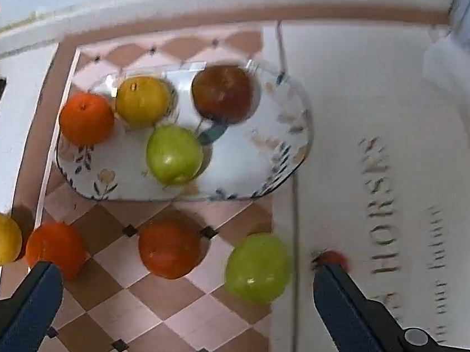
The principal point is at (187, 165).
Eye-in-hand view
Estimate where the yellow citrus is relative to the camera in 3D, returning x, y, z in inches with axes x right, y down, z forward. -1.8, -2.8, 13.6
